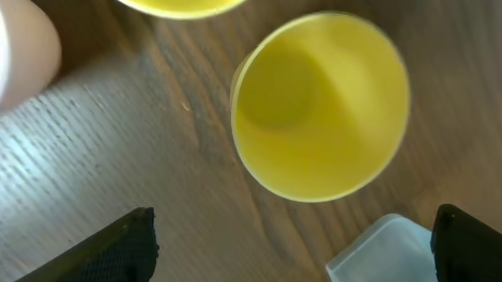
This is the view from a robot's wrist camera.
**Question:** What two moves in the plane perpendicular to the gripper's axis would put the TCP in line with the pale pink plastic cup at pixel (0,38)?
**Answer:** In the gripper's frame, pointing the fingers straight at the pale pink plastic cup at pixel (0,38) calls for a shift of 88 millimeters to the left and 43 millimeters up.

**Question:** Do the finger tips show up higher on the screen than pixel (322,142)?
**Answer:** No.

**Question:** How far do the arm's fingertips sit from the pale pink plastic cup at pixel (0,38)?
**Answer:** The fingertips are 103 millimeters from the pale pink plastic cup at pixel (0,38).

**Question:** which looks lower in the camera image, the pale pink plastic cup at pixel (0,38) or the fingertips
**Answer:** In the camera image, the fingertips appear lower than the pale pink plastic cup at pixel (0,38).

